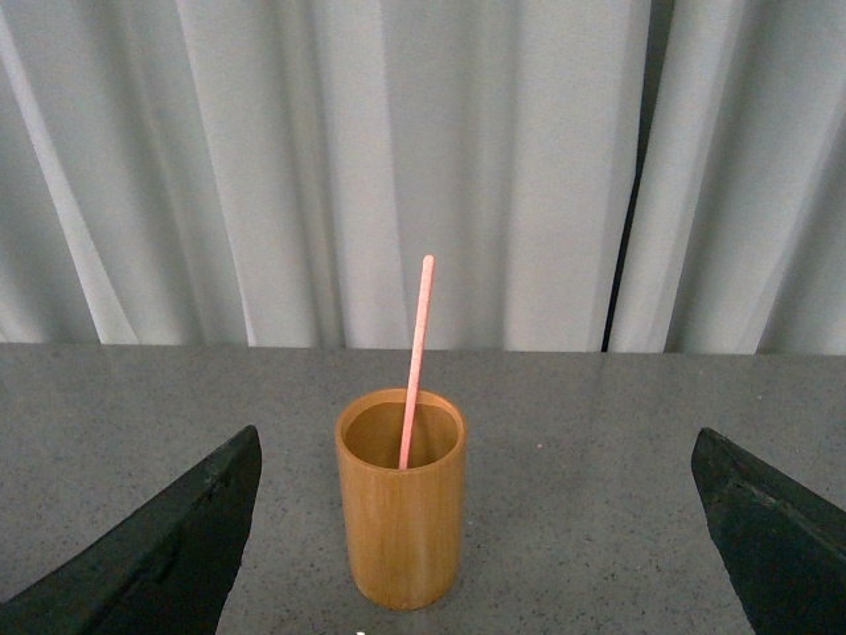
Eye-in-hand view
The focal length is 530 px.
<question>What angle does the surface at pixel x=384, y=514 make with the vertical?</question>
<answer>about 0°</answer>
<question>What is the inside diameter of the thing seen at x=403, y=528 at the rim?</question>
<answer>about 74 millimetres</answer>
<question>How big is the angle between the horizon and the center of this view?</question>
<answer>about 28°</answer>
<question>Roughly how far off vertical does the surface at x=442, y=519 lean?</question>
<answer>about 2°</answer>
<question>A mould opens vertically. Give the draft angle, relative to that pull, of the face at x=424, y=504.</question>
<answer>about 0°</answer>
